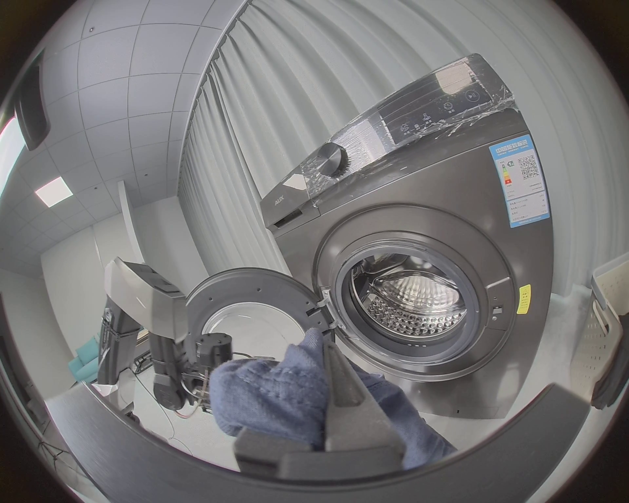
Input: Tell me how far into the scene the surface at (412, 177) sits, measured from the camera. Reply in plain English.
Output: I'd estimate 21.3 cm.
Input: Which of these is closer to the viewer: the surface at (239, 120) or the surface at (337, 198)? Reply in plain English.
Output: That's the surface at (337, 198).
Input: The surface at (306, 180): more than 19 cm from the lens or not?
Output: yes
